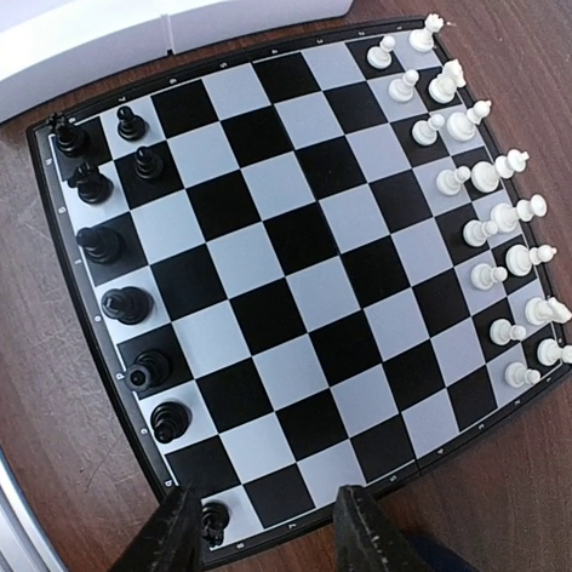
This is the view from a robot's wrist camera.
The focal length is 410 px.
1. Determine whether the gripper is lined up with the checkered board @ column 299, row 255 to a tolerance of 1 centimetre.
Nope.
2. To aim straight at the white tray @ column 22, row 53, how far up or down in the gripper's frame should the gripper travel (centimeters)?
up by 14.7
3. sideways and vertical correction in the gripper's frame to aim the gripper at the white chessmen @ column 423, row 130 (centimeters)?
right by 9.4, up by 8.4
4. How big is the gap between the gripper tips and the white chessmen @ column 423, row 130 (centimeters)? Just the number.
21.8
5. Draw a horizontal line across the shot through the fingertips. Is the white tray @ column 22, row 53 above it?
Yep.
